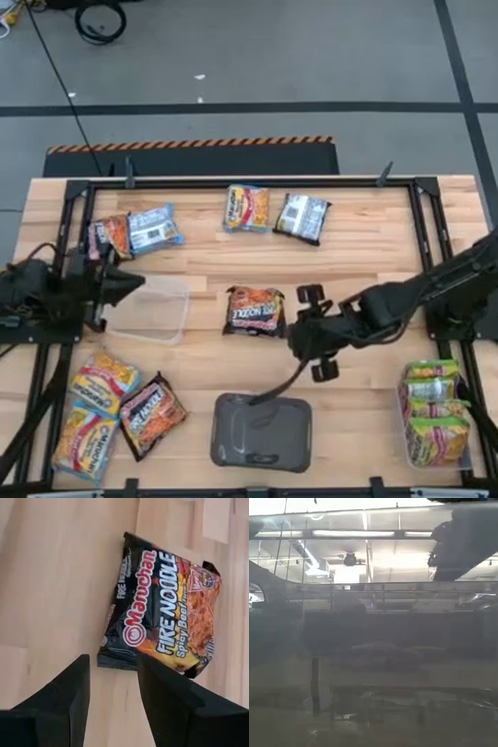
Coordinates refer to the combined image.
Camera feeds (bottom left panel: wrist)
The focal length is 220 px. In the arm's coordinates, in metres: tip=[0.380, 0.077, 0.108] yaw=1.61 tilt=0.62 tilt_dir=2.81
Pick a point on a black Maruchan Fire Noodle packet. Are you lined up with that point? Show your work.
Black Maruchan Fire Noodle packet: at (166, 611)
Where the gripper would land if lowered straight down: (75, 667)
Error right in the picture ≈ 0.083 m
Error up in the picture ≈ 0.054 m
Picture right, in the arm's axes = (cos(yaw), sin(yaw)) = (cos(1.61), sin(1.61)) = (-0.039, 0.999)
Picture up, in the arm's axes = (-sin(yaw), cos(yaw)) = (-0.999, -0.039)
Move = error right · picture right + error up · picture up = 0.083 · (-0.039, 0.999) + 0.054 · (-0.999, -0.039) = (-0.057, 0.081) m
Target = tip + move = (0.380, 0.077) + (-0.057, 0.081) = (0.323, 0.158) m
Length of the move = √((-0.057)² + 0.081²) = 0.099 m
Lined up (within 0.02 m)? 0.099 ≥ 0.02, so no
